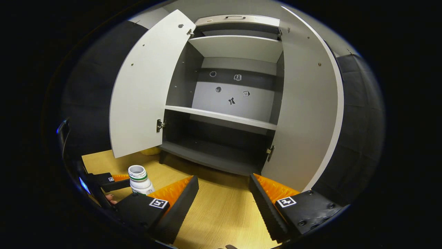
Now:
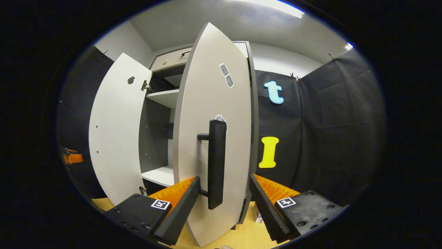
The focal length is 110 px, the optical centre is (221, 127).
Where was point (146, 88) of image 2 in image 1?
[190, 34]
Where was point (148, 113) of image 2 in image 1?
[186, 53]
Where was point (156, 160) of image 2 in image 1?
[183, 97]
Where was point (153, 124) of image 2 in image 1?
[188, 64]
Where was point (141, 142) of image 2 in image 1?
[175, 74]
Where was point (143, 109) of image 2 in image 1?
[184, 48]
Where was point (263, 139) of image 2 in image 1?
hidden
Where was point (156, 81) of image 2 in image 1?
[196, 33]
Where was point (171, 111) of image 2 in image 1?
[204, 59]
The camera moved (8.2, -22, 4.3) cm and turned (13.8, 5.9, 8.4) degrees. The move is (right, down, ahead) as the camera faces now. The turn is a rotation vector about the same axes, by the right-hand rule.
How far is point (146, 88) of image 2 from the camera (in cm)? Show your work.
Match in image 1: (190, 34)
Lens distortion: too large to triangulate
Estimated depth ≈ 41.9 cm
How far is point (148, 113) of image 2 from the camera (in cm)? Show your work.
Match in image 1: (186, 53)
Lens distortion: too large to triangulate
Estimated depth ≈ 46.6 cm
